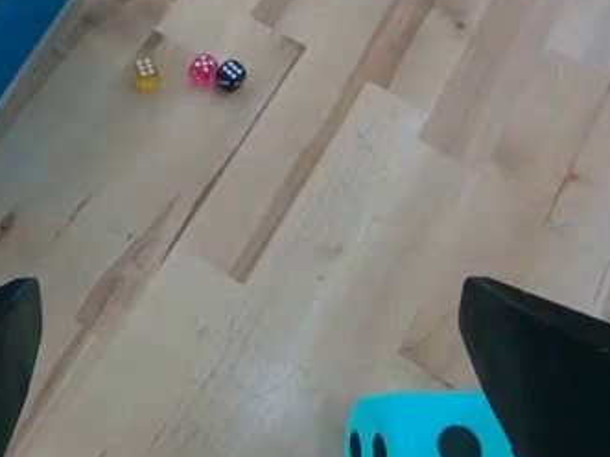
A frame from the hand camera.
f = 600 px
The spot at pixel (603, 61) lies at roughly 42.9 cm from the camera.
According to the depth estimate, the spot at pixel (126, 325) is 30.6 cm from the camera.
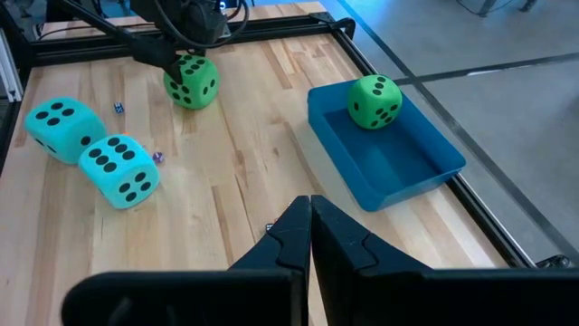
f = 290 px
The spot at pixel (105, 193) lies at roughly 41.2 cm from the camera.
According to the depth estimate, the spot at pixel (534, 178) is 167.4 cm from the camera.
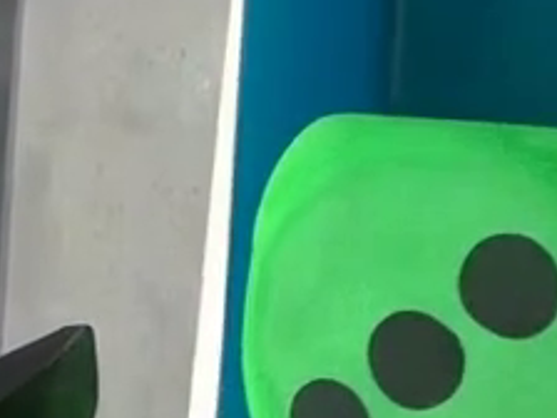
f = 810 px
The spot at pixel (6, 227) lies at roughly 155.5 cm from the camera.
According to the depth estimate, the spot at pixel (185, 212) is 132.7 cm from the camera.
